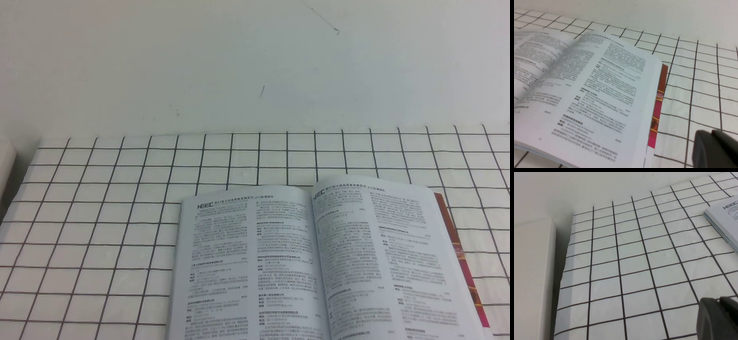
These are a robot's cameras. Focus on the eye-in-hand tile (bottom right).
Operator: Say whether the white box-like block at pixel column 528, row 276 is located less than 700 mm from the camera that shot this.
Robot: Yes
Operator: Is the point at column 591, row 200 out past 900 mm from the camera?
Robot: No
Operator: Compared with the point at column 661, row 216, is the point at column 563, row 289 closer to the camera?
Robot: Yes
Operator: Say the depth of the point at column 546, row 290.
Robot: That's 373 mm.
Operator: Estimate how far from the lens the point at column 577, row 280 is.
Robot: Estimated at 369 mm.
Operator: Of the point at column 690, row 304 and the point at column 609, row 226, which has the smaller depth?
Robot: The point at column 690, row 304, by the look of it.
